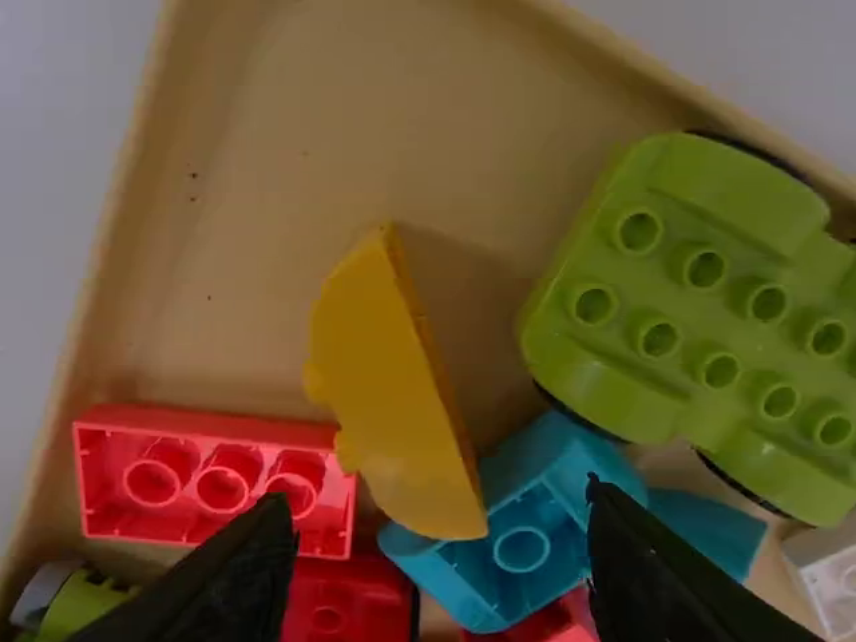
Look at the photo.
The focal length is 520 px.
In the wrist view, how should the gripper be shifted to sit in line with the teal block near x=535, y=534?
A) right by 22 millimetres, then up by 25 millimetres B) left by 22 millimetres, then down by 25 millimetres C) left by 22 millimetres, then up by 25 millimetres D) right by 22 millimetres, then down by 25 millimetres
Answer:
D)
Relative to my fingertips, how far to the side is the smaller yellow curved block near x=395, y=401?
Answer:
Left by 9 millimetres.
Under 30 millimetres from my fingertips to the red brick?
A) No B) Yes
Answer:
A)
Q: how far are the fingertips from the green wheeled block near x=696, y=293?
A) 288 millimetres B) 65 millimetres C) 137 millimetres D) 31 millimetres
Answer:
B)
For the tool to point directly at the smaller yellow curved block near x=395, y=401, does it move up or down in the camera picture?
A) down B) up
Answer:
B)
tcp to the teal block near x=535, y=534 along the approach axis, how far
A) 39 millimetres B) 19 millimetres
Answer:
B)
How far forward must the end effector still travel before its fingertips draw even with the smaller yellow curved block near x=395, y=401?
Answer:
12 millimetres.
